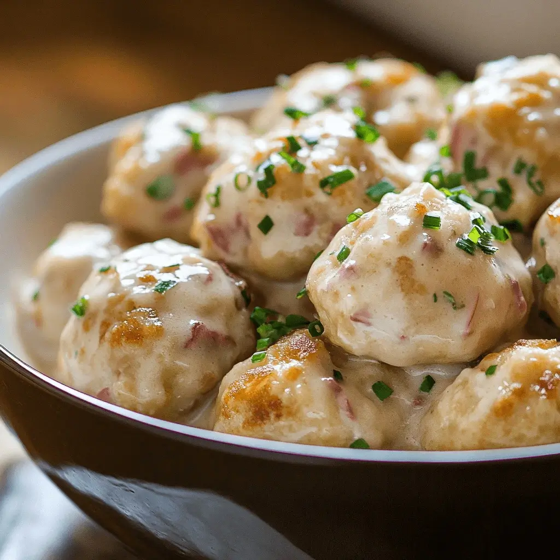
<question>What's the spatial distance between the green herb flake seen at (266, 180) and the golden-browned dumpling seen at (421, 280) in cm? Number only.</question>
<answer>4.9</answer>
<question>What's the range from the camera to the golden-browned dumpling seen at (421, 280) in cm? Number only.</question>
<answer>23.6</answer>
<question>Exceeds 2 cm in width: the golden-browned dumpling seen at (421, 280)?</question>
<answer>yes</answer>
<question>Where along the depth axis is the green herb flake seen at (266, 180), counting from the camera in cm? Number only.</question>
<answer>26.7</answer>
